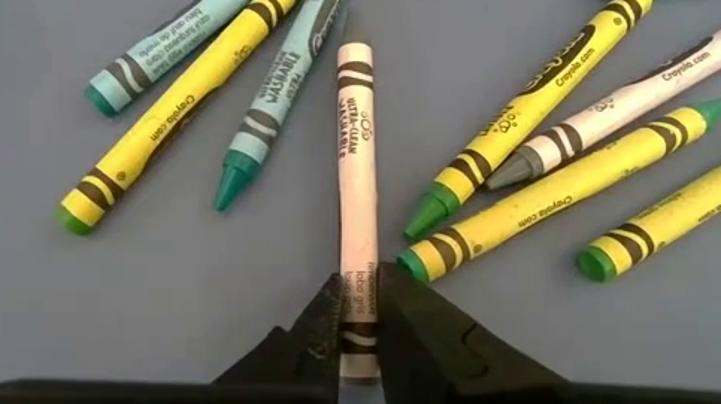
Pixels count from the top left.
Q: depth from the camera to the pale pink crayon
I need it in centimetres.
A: 9.8
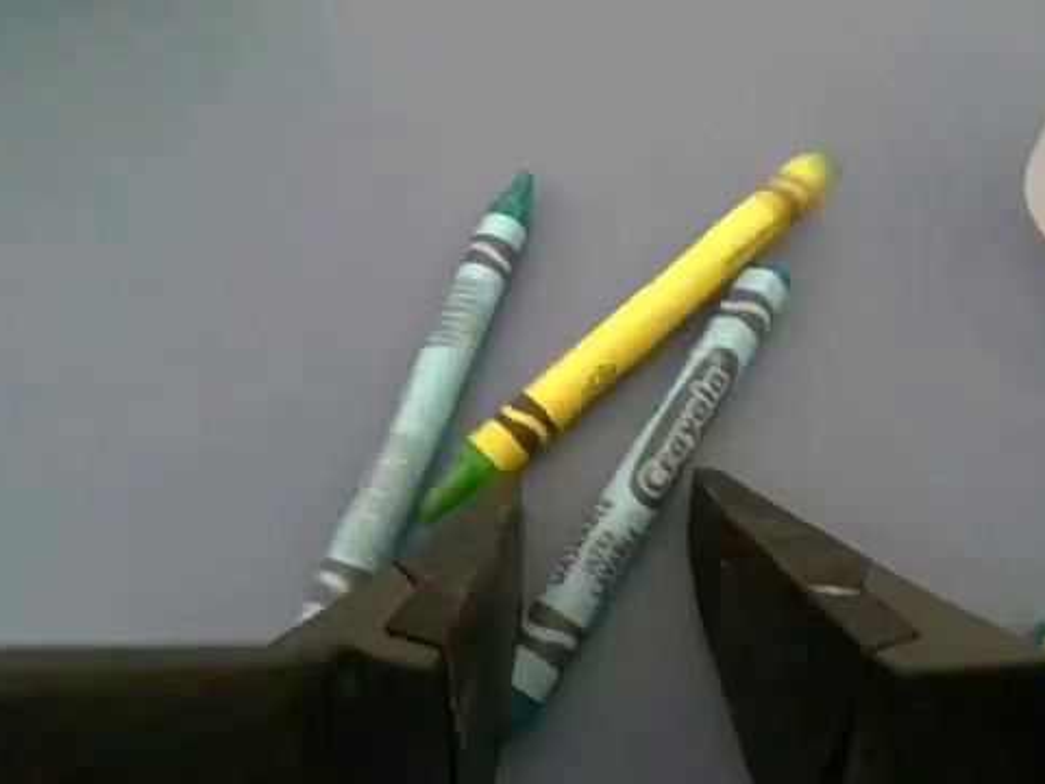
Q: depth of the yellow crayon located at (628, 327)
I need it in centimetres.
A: 11.6
